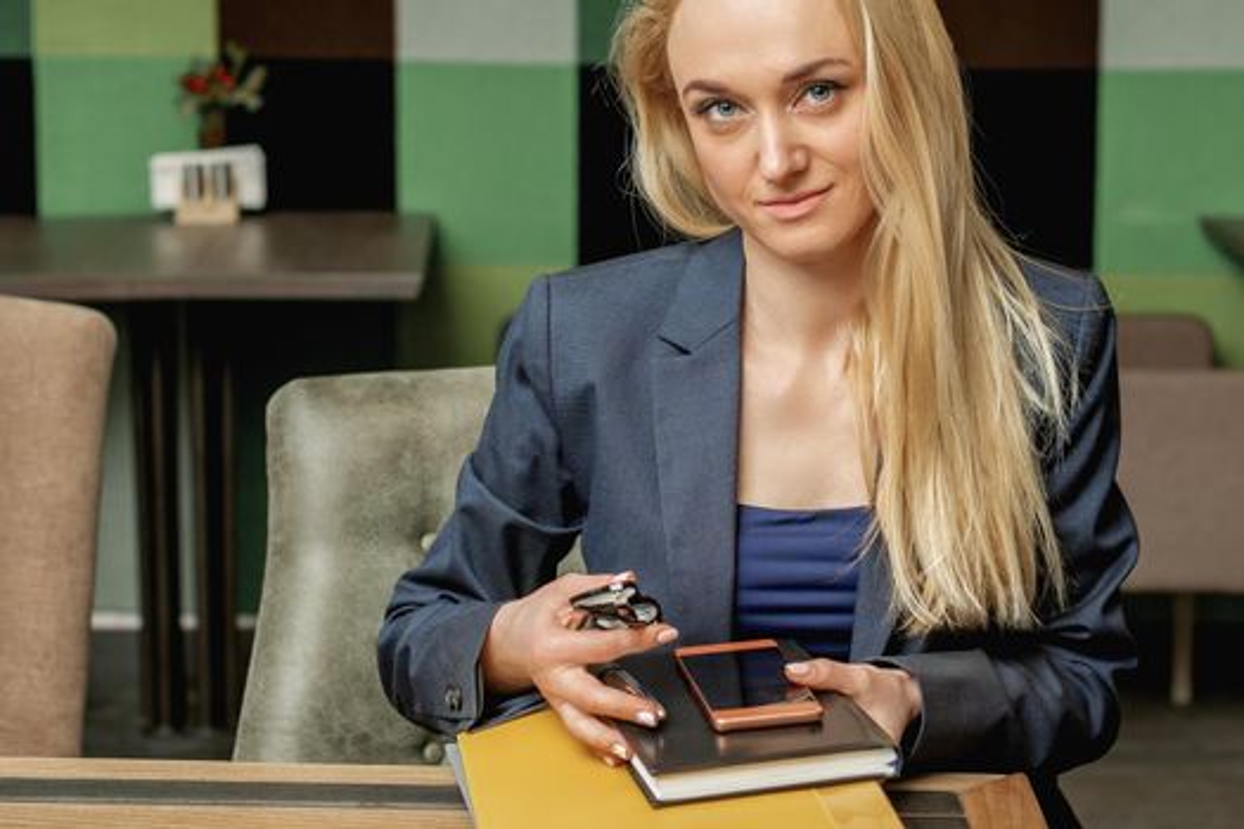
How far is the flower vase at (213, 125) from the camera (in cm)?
463.7
